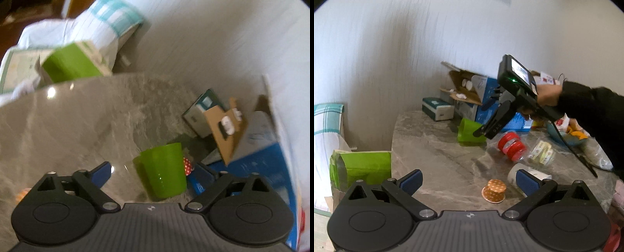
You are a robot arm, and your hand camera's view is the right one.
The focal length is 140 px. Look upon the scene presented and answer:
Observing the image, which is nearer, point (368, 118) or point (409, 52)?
point (409, 52)

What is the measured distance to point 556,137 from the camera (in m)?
0.577

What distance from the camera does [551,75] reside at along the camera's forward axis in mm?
919

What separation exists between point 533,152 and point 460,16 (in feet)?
2.178

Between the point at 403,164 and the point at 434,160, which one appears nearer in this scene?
the point at 403,164

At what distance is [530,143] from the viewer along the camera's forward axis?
0.543m

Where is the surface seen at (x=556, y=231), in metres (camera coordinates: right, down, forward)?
(0.035, 0.038, 0.041)

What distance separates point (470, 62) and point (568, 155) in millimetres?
625

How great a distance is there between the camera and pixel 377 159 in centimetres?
35.2

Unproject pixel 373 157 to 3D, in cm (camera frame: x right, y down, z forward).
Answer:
(-27.3, 5.8, 34.8)

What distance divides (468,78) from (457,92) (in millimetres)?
79

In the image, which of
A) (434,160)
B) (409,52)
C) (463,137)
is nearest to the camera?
(434,160)

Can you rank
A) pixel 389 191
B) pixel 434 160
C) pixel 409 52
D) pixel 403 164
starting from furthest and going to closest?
1. pixel 409 52
2. pixel 434 160
3. pixel 403 164
4. pixel 389 191

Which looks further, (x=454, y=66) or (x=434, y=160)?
(x=454, y=66)

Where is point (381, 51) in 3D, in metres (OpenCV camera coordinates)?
(-0.371, -0.361, 0.453)

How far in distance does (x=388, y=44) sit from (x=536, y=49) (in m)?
0.868

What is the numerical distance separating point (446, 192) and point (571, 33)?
4.507 feet

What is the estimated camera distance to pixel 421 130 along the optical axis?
47.8cm

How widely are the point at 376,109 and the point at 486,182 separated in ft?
1.894

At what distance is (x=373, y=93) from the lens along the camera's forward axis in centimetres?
52.2

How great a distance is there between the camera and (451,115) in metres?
0.592

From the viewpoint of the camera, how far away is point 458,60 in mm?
623

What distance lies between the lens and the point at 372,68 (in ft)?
1.542
